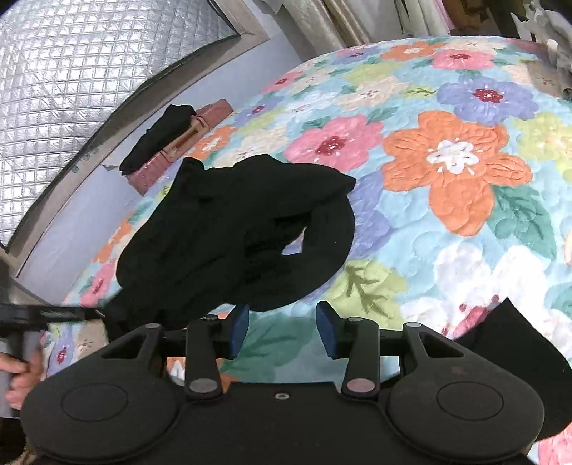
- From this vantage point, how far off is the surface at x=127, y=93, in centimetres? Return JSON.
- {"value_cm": 76.7}
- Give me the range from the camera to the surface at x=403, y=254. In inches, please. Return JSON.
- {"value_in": 7.5}
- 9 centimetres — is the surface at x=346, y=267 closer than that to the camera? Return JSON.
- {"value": false}
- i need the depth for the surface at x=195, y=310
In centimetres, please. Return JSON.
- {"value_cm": 26.3}
